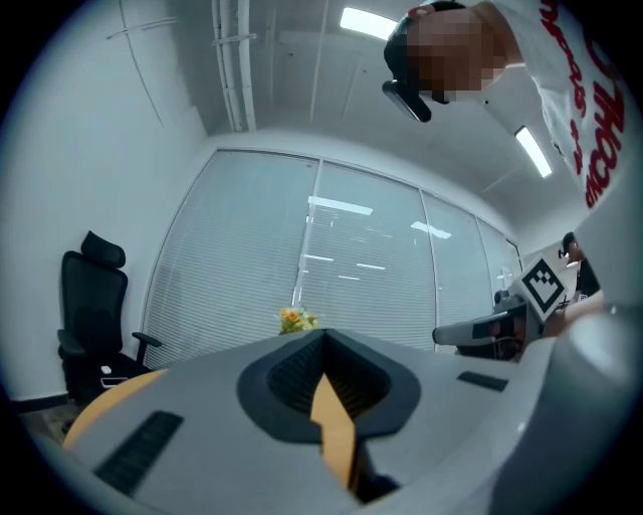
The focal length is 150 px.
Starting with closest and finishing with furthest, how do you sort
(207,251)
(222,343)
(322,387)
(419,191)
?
(322,387)
(222,343)
(207,251)
(419,191)

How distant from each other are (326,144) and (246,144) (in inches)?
30.88

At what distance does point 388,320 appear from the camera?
906mm

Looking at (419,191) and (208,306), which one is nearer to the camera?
(208,306)

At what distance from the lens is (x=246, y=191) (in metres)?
1.035

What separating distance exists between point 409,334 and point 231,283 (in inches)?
47.70

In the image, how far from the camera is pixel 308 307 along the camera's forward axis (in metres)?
0.874

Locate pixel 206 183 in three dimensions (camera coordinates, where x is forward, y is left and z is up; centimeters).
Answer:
(100.1, 95.3, 61.2)

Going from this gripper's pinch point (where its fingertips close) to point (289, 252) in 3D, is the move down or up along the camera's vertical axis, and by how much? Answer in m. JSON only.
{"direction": "up", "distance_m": 0.082}

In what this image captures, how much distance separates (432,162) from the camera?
1607mm

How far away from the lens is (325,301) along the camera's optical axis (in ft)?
2.945

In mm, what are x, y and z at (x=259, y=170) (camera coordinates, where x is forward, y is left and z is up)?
(1114, 519, 728)

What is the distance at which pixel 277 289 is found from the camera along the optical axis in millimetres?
875

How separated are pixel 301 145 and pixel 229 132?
849mm

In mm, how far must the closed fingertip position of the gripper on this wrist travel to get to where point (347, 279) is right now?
863

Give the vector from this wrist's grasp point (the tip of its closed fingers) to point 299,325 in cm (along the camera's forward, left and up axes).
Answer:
(45.0, 9.4, -21.3)

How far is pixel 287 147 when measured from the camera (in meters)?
1.230

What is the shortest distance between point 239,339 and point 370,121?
2.683 metres

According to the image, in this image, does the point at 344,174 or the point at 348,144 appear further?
the point at 348,144

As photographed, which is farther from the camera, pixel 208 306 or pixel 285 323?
pixel 208 306

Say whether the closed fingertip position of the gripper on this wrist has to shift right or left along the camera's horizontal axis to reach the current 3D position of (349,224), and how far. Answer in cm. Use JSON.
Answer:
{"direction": "right", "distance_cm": 19.0}

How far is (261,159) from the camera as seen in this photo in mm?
1156

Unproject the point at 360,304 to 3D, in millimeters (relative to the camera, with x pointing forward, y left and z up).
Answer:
(918, -242, -296)

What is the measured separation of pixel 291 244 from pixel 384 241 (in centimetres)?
66.9

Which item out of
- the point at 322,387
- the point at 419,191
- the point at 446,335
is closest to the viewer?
the point at 446,335

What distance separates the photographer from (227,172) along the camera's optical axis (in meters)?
1.062

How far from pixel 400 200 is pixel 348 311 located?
3.499ft
